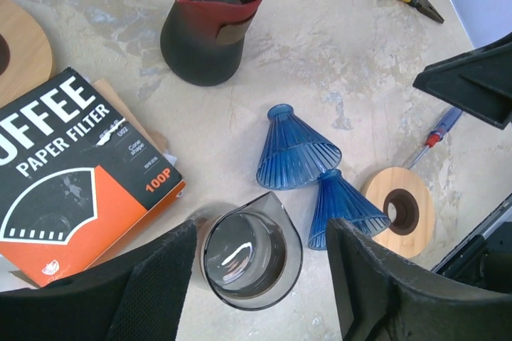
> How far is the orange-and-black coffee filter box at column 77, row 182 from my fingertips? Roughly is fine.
18cm
